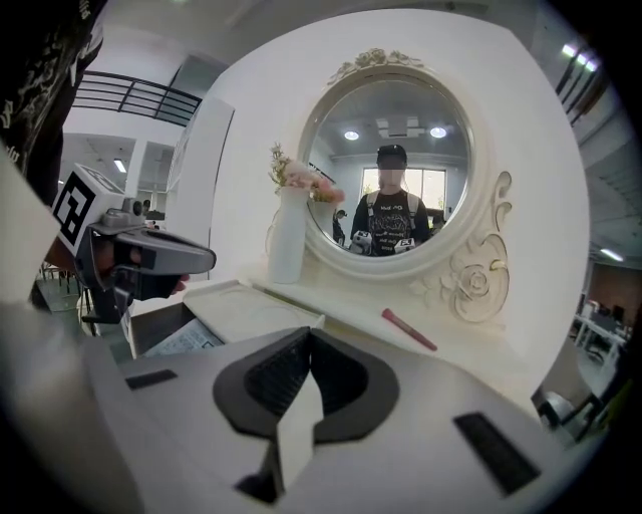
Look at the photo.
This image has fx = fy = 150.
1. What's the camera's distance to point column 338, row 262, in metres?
Point column 338, row 262 sits about 0.364 metres away.
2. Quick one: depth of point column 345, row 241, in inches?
It's about 15.3 inches away.
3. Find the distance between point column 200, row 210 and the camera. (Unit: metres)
0.846 metres, roughly.
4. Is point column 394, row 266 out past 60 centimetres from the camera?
No.
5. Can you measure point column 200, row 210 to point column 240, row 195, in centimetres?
Straight line: 43.7 centimetres.
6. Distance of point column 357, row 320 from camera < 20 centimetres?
No.
